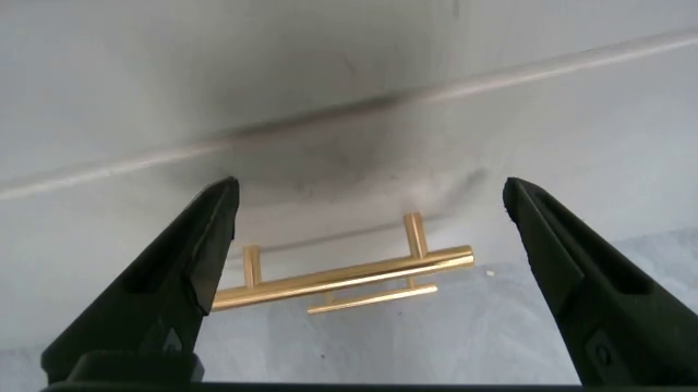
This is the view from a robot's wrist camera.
Q1. Camera distance of the spot at pixel (290, 315)? Reply in plain English.
A1. The z-distance from the camera to the spot at pixel (290, 315) is 662 mm.

Q2. i need the depth for the spot at pixel (458, 293)
Reply in plain English.
A2. As far as I can tell, the spot at pixel (458, 293) is 597 mm from the camera.

Q3. Say the depth of the spot at pixel (307, 339). Reply in plain English.
A3. Along the camera's viewing axis, the spot at pixel (307, 339) is 637 mm out.

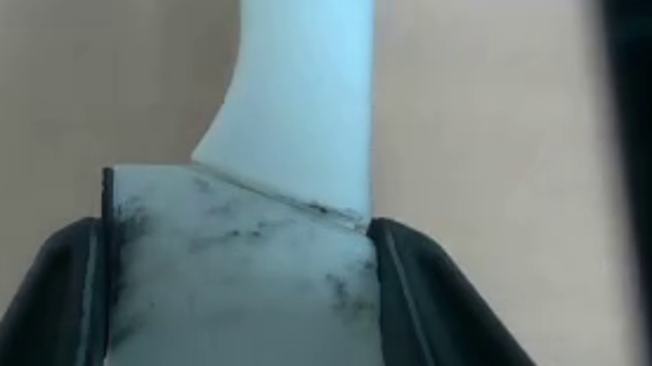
Q4. Camera distance of the spot at pixel (537, 185)? Reply in plain English.
A4. The z-distance from the camera to the spot at pixel (537, 185) is 199 mm.

Q5. i need the depth for the spot at pixel (126, 312)
Reply in plain English.
A5. As far as I can tell, the spot at pixel (126, 312) is 116 mm from the camera.

Q6. Say the depth of the spot at pixel (565, 216). Reply in plain English.
A6. Along the camera's viewing axis, the spot at pixel (565, 216) is 197 mm out.

